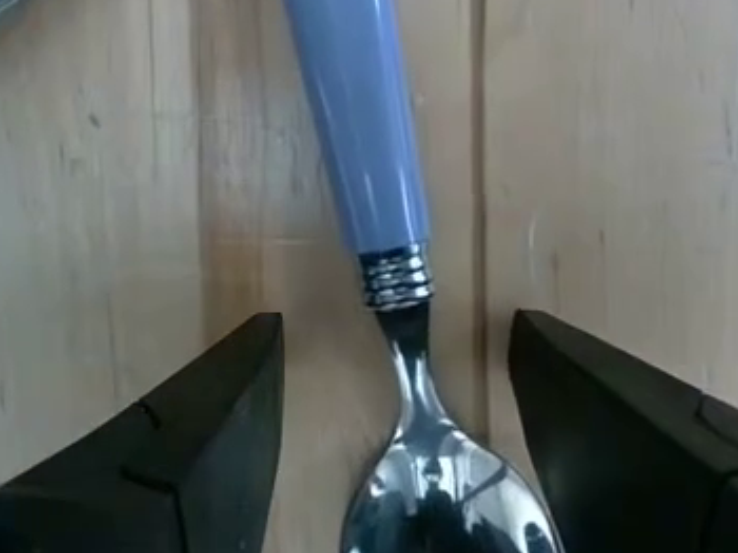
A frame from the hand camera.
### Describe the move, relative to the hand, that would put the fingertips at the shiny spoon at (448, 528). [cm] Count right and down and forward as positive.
(0.4, 2.2, -1.5)

